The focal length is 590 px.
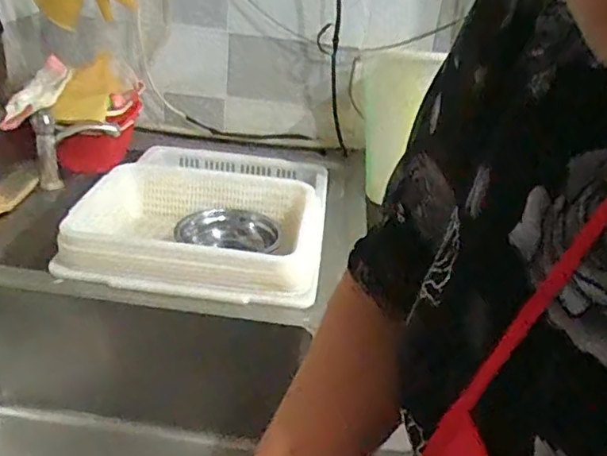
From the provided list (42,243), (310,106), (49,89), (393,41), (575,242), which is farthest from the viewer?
(310,106)

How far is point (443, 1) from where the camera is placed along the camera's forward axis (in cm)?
123.3

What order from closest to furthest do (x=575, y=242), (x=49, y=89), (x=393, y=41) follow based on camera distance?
(x=575, y=242), (x=49, y=89), (x=393, y=41)

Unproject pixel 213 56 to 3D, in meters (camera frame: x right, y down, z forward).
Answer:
(-0.213, -0.407, 1.403)

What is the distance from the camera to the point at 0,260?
93.2 cm

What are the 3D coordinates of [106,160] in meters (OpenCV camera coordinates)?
(-0.395, -0.135, 1.188)

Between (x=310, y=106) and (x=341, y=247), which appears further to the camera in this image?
(x=310, y=106)

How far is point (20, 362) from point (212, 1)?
2.760 ft

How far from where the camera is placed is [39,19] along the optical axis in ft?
3.95

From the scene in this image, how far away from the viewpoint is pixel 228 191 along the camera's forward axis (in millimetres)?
1100

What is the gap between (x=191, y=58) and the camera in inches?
54.87

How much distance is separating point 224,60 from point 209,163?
0.29m

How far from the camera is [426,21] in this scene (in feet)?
4.07

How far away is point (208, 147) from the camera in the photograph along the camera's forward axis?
135.5cm

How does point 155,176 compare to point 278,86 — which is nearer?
point 155,176

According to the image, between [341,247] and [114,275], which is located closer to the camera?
[114,275]

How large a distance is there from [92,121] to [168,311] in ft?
1.55

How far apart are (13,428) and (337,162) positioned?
81.5 centimetres

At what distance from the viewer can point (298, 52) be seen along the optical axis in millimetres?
1316

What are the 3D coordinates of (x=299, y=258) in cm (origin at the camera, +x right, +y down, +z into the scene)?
(-0.6, 4.6, 89.5)

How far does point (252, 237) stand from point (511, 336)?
0.83 metres

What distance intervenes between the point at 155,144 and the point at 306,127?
352 millimetres

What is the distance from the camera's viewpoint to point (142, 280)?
0.86 meters
